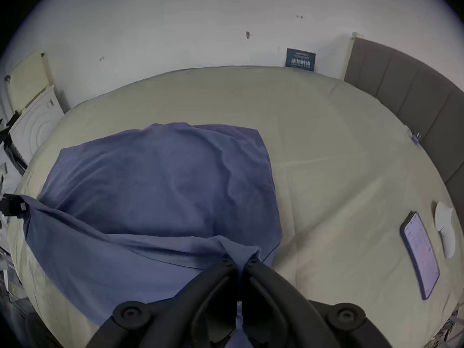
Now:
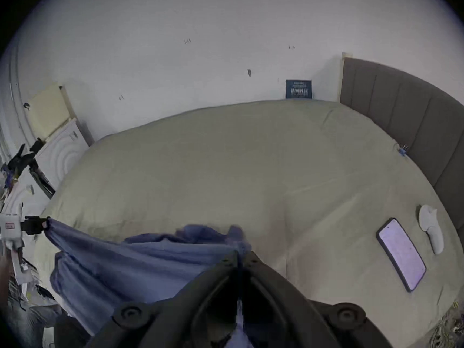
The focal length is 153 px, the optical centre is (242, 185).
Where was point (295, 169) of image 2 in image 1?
[302, 135]
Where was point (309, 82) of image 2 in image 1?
[313, 55]
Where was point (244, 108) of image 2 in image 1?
[237, 70]
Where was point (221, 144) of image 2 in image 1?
[206, 101]
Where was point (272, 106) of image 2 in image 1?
[270, 71]
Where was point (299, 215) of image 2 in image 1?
[312, 197]
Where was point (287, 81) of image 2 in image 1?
[288, 50]
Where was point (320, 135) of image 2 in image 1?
[328, 105]
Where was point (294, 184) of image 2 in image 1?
[302, 153]
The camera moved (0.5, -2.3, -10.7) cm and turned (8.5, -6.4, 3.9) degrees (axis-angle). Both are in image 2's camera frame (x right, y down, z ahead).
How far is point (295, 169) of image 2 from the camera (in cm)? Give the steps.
In image 1: (302, 135)
Lens distortion: too large to triangulate
Estimated depth ≈ 37.5 cm
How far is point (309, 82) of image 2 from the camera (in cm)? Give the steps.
In image 1: (313, 55)
Lens distortion: too large to triangulate
Estimated depth ≈ 78.3 cm
